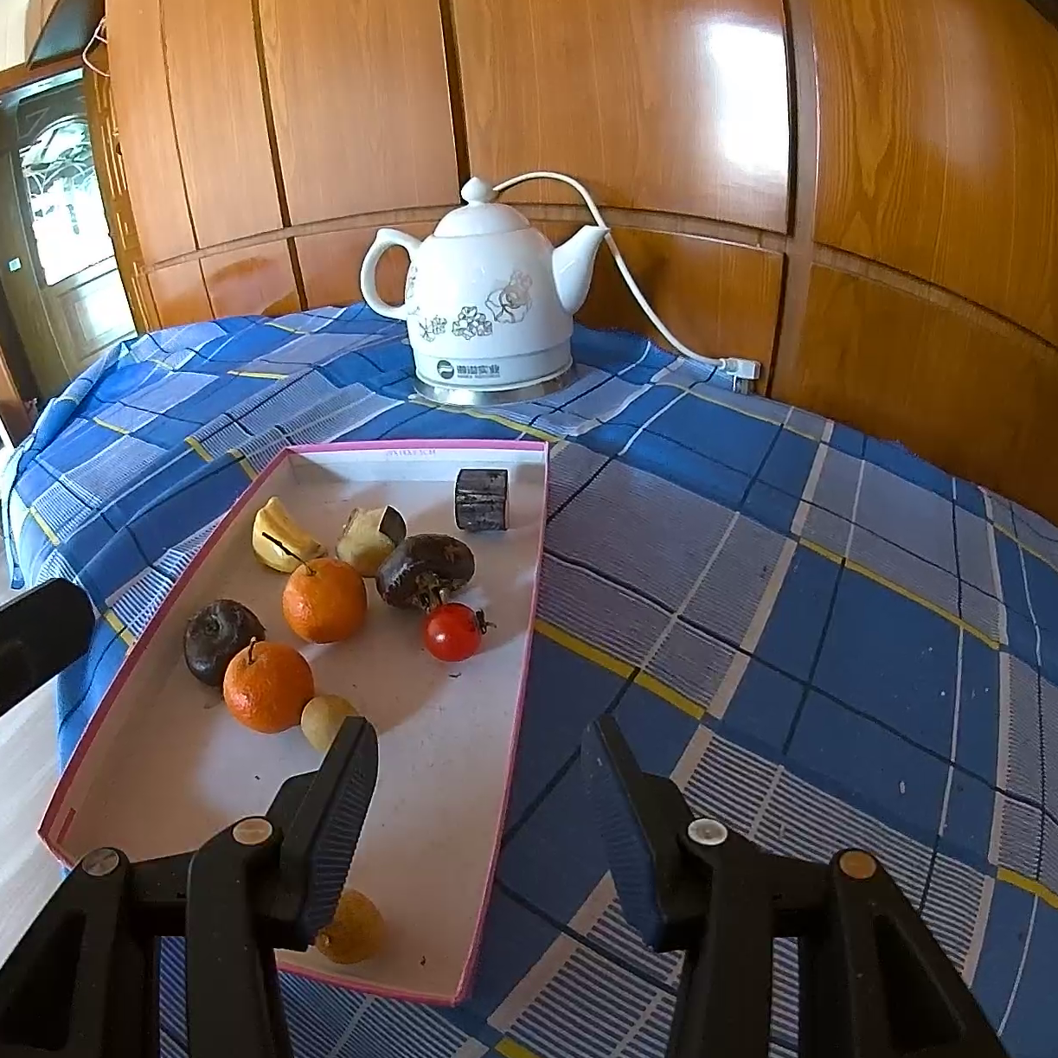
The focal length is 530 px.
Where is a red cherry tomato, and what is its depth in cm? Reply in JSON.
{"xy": [453, 629], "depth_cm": 22.8}
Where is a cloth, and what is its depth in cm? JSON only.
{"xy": [847, 644], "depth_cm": 23.4}
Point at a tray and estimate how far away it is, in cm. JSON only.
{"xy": [165, 769], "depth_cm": 20.5}
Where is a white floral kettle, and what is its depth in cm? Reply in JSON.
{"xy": [491, 300], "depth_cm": 37.9}
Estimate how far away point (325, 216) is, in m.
0.652
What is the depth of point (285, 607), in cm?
24.3
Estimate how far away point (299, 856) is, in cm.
7.1
